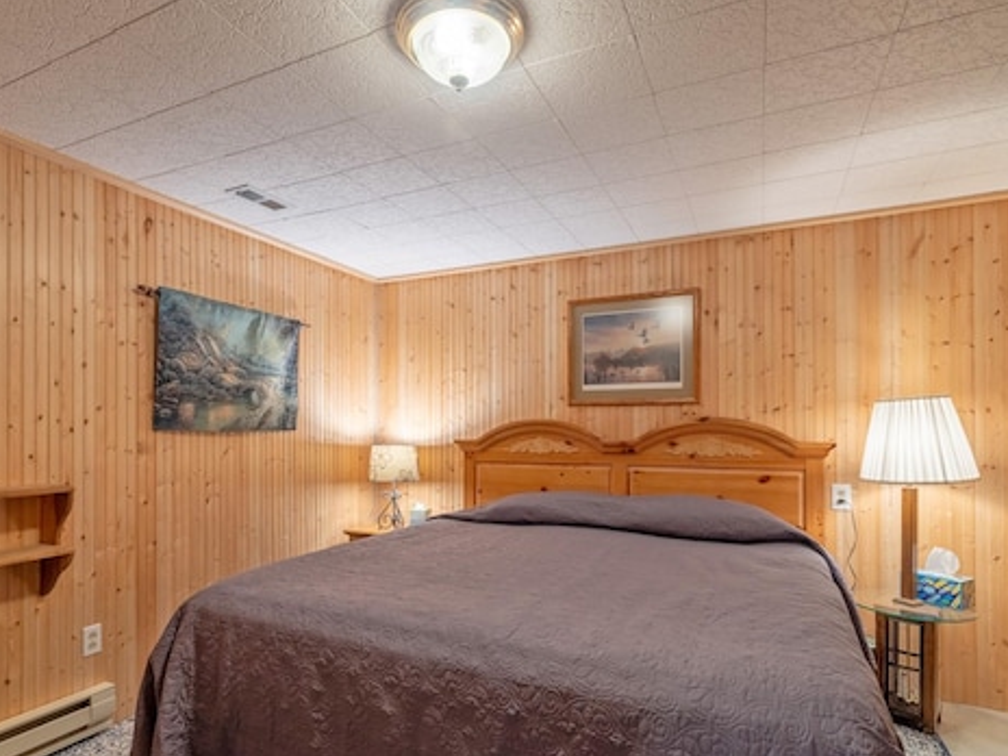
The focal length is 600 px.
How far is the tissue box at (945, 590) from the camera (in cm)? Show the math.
Edge pixels: (916, 587), (974, 595)
Real span: about 24.5 cm
Span in the image = sqrt((974 - 916)^2 + (595 - 587)^2) = 59 px
Depth = focal length * real span / span in the image = 600 * 24.5 / 59 = 249.2 cm
